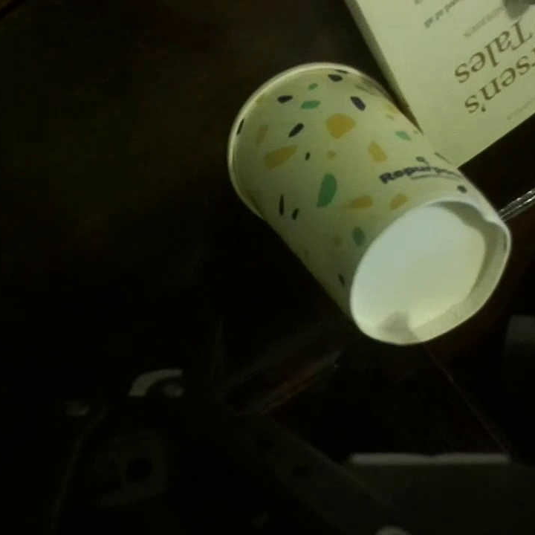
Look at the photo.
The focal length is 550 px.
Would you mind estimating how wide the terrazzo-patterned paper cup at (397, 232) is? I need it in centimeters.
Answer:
6 cm
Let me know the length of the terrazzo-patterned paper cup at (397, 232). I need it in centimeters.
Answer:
13 cm
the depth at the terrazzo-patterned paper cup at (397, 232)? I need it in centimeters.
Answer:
17 cm
